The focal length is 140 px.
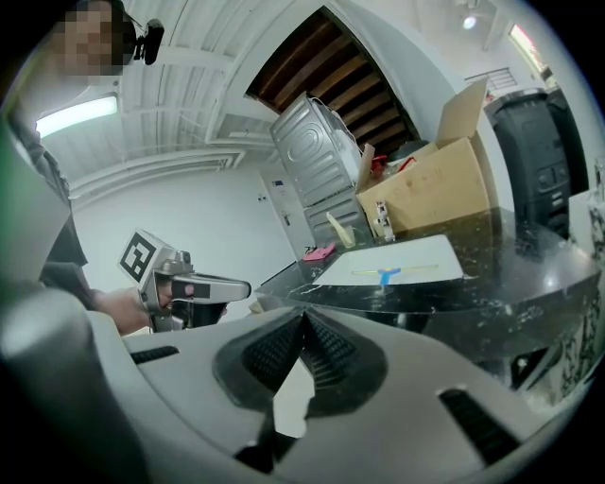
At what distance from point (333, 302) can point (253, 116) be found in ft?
7.38

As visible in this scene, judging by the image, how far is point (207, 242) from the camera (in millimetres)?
1867

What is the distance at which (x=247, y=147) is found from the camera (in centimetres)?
216.5

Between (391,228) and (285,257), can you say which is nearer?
(391,228)

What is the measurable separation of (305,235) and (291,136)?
2.36 m

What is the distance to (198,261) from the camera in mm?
1734

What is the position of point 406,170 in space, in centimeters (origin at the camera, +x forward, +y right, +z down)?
(44.4, 40.5, -26.0)

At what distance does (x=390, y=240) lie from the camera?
54.7 centimetres

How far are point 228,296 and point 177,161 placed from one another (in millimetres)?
2339

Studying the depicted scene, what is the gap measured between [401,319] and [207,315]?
1.030ft

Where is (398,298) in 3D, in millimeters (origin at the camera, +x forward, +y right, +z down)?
(231, 186, 116)

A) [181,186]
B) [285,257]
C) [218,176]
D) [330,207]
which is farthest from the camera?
[285,257]

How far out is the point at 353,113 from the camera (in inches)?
58.20

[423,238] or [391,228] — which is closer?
[423,238]

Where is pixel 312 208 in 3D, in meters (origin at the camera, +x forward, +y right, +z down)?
(1.146, 0.088, -0.244)

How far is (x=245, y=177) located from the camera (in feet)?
8.15

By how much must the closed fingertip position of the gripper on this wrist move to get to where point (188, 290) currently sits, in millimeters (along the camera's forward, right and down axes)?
(48, -144, 17)

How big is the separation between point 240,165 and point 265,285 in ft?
8.65

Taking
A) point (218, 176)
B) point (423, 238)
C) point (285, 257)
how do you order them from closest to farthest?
1. point (423, 238)
2. point (218, 176)
3. point (285, 257)

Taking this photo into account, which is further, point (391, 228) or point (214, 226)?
point (214, 226)

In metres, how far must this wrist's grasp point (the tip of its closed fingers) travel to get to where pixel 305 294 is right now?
0.32

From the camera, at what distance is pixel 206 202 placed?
195.0 centimetres

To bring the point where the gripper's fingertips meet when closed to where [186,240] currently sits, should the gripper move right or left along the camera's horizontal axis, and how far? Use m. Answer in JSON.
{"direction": "left", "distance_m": 1.599}

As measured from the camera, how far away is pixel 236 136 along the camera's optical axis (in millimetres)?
1683

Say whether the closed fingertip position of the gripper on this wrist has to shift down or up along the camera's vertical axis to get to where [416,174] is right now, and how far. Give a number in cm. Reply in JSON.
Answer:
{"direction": "up", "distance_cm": 29.5}

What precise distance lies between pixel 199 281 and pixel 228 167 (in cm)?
276.3

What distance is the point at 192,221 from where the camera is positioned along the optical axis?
1765 millimetres
